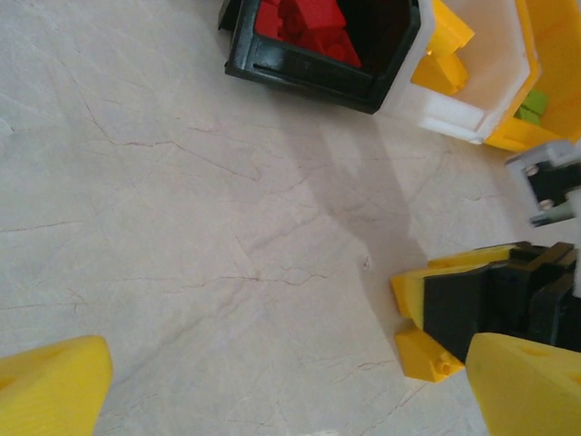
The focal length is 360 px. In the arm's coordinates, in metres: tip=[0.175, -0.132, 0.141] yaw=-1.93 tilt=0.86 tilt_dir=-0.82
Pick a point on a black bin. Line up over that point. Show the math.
Black bin: pixel (382, 27)
Spot straight below the gripper: (183, 338)
Error right in the image ≈ 0.115 m
Error up in the image ≈ 0.216 m
Image right, in the arm's axes = (cos(yaw), sin(yaw)) = (cos(-1.93), sin(-1.93)) = (-0.352, -0.936)
Image up, in the arm's axes = (-sin(yaw), cos(yaw)) = (0.936, -0.352)
Move = error right · image right + error up · image up = 0.115 · (-0.352, -0.936) + 0.216 · (0.936, -0.352) = (0.162, -0.184) m
New position = tip + move = (0.175, -0.132) + (0.162, -0.184) = (0.337, -0.316) m
Distance to move = √(0.162² + (-0.184)²) = 0.245 m
Already lined up (within 0.02 m)? 0.245 ≥ 0.02, so no
